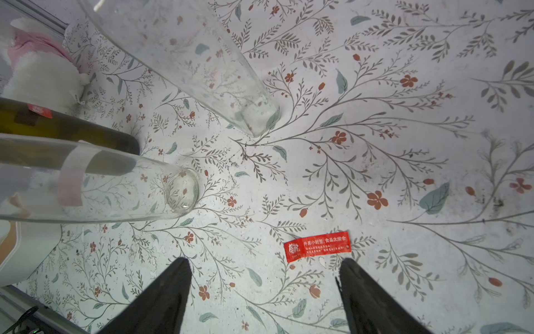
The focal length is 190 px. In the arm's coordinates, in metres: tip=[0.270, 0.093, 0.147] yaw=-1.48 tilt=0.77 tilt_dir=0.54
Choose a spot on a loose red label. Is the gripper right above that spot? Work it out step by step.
Loose red label: at (318, 245)
Spot straight below the gripper: (311, 234)
Gap right in the image ≈ 0.007 m
Gap up in the image ≈ -0.011 m
Image right, in the arm's axes = (cos(yaw), sin(yaw)) = (cos(-1.48), sin(-1.48)) = (0.091, -0.996)
Image up, in the arm's axes = (-sin(yaw), cos(yaw)) = (0.996, 0.091)
Move = gap right × image right + gap up × image up = 0.007 × (0.091, -0.996) + (-0.011) × (0.996, 0.091) = (-0.010, -0.008) m
Goal = tip + move = (0.270, 0.093) + (-0.010, -0.008) = (0.260, 0.085) m
Distance to move = √((-0.010)² + (-0.008)²) = 0.013 m
Lined up (within 0.02 m)? 0.013 < 0.02, so yes
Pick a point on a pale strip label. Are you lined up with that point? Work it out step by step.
Pale strip label: at (71, 179)
Spot straight below the gripper: (311, 234)
Gap right in the image ≈ -0.182 m
Gap up in the image ≈ 0.051 m
Image right, in the arm's axes = (cos(yaw), sin(yaw)) = (cos(-1.48), sin(-1.48)) = (0.091, -0.996)
Image up, in the arm's axes = (-sin(yaw), cos(yaw)) = (0.996, 0.091)
Move = gap right × image right + gap up × image up = -0.182 × (0.091, -0.996) + 0.051 × (0.996, 0.091) = (0.034, 0.186) m
Goal = tip + move = (0.270, 0.093) + (0.034, 0.186) = (0.304, 0.279) m
Distance to move = √(0.034² + 0.186²) = 0.189 m
Lined up (within 0.02 m)? 0.189 ≥ 0.02, so no
